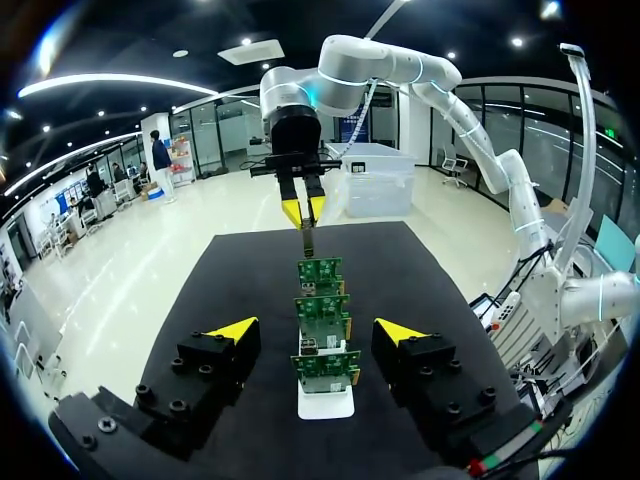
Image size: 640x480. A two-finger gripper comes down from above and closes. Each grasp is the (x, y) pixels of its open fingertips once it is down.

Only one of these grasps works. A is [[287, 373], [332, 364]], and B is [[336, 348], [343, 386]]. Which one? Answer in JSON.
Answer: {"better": "B", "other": "finger_hits_object"}

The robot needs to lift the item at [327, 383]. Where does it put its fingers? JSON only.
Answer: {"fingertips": [[286, 365], [366, 366]]}

